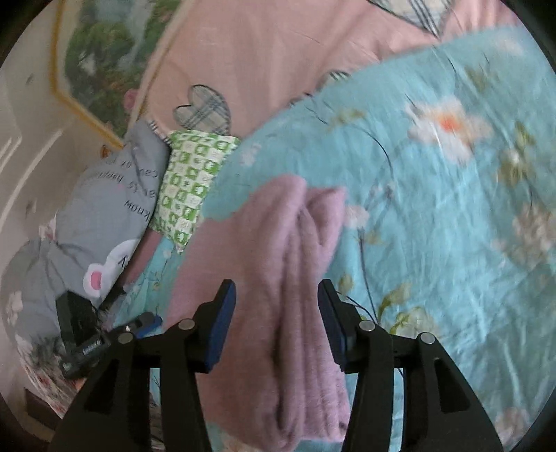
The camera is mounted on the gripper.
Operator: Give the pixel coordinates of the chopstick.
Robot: not in view
